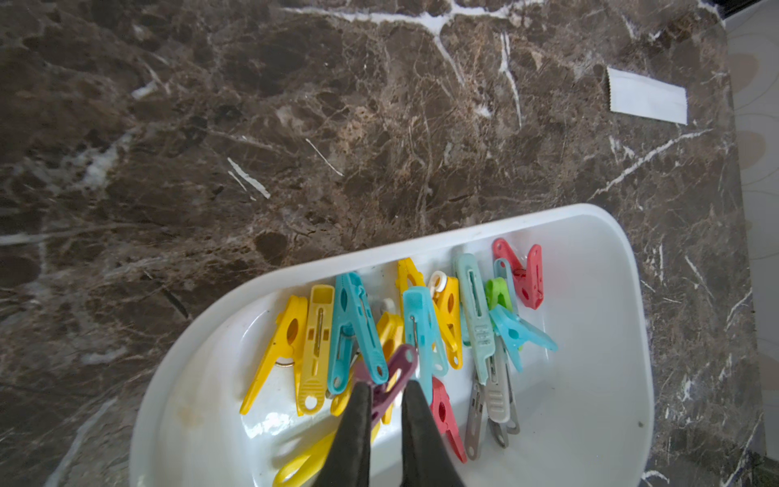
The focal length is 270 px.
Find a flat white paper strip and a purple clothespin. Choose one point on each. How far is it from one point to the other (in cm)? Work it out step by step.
Flat white paper strip: pixel (648, 97), depth ~ 29.2 cm
Purple clothespin: pixel (400, 366), depth ~ 12.8 cm
Difference across the image ~ 34.1 cm
Depth difference = 29.2 - 12.8 = 16.4 cm
Total distance = sqrt(difference across the image**2 + depth difference**2) = sqrt(34.1**2 + 16.4**2) = 37.8 cm
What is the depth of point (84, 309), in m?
0.116
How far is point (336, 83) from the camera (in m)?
0.162
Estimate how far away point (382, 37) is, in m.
0.174
